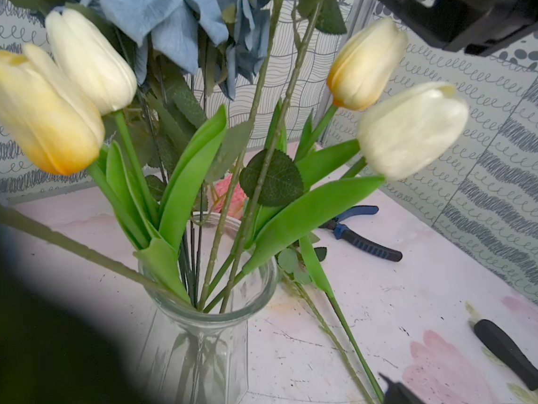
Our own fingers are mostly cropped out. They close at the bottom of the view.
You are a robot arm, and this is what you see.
### Check whether the bloom at (407, 130) sits less than 6 cm away from the jaw tips. Reply YES or NO.
NO

